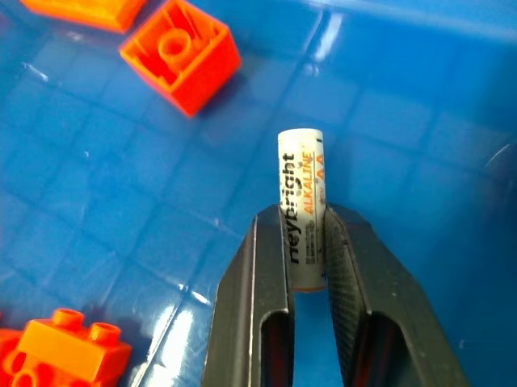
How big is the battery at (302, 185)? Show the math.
Actual size ≈ 4.8 cm
Edge pixels: (300, 128), (306, 291)
Size in the image = √((306 − 300)² + (291 − 128)²) = 163 px
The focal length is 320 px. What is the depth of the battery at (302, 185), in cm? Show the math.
Depth = focal length × actual size ÷ size in the image = 320 × 4.8 ÷ 163 = 9.4 cm
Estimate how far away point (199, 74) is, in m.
0.119
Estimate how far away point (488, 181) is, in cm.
10.4
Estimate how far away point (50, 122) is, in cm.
15.1
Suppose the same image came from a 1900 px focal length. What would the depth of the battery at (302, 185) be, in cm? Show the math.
Depth = focal length × actual size ÷ size in the image = 1900 × 4.8 ÷ 163 = 56.0 cm
